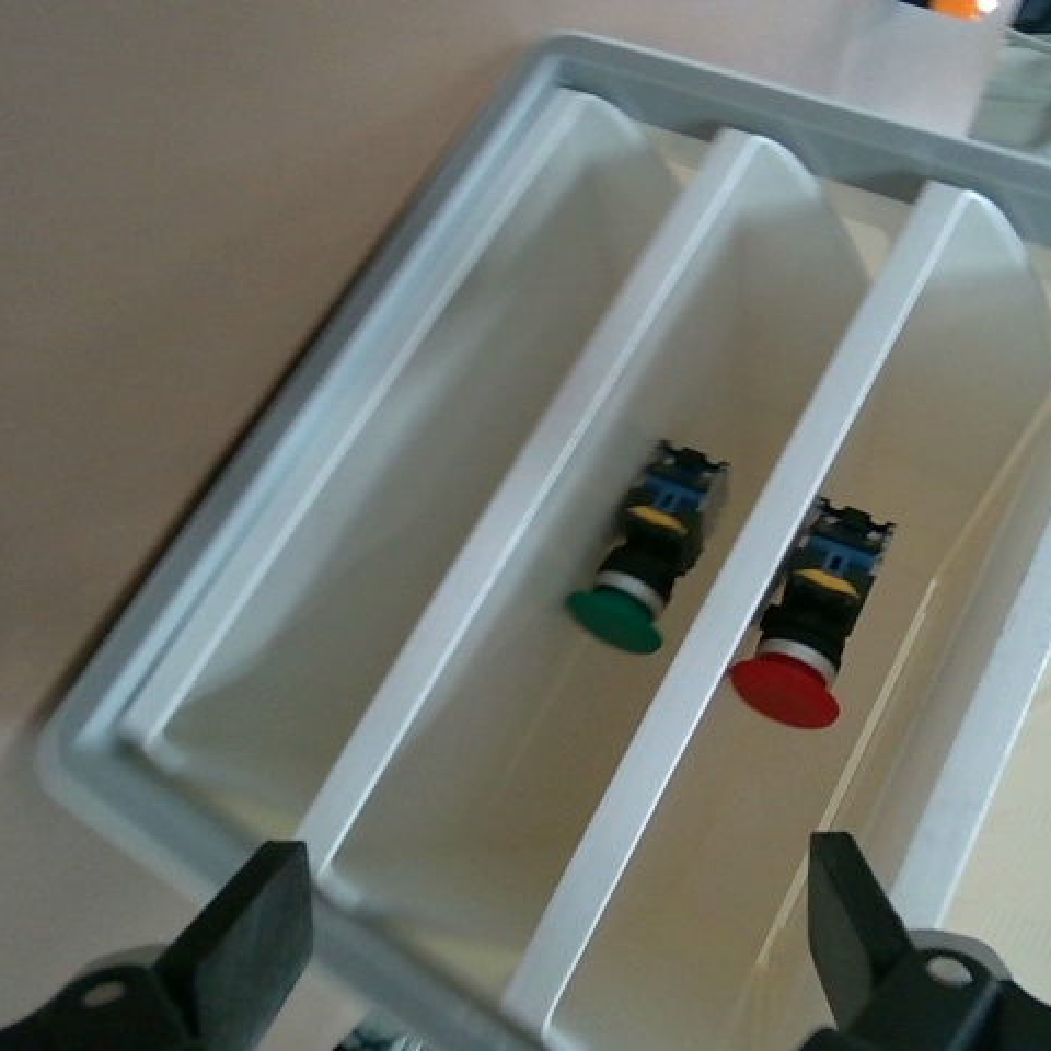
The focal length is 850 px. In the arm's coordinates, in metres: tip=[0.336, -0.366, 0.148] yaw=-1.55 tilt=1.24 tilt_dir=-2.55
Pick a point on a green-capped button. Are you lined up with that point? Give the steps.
Green-capped button: at (633, 581)
Going straight down, the gripper lands at: (40, 512)
Error right in the image: about 0.111 m
Error up in the image: about -0.108 m
Image right, in the arm's axes = (cos(yaw), sin(yaw)) = (cos(-1.55), sin(-1.55)) = (0.021, -1.000)
Image up, in the arm's axes = (-sin(yaw), cos(yaw)) = (1.000, 0.021)
Move = error right * image right + error up * image up = 0.111 * (0.021, -1.000) + (-0.108) * (1.000, 0.021) = (-0.106, -0.113) m
Target = tip + move = (0.336, -0.366) + (-0.106, -0.113) = (0.230, -0.479) m
Length of the move = sqrt((-0.106)^2 + (-0.113)^2) = 0.155 m
Lined up (within 0.02 m)? 0.155 >= 0.02, so no
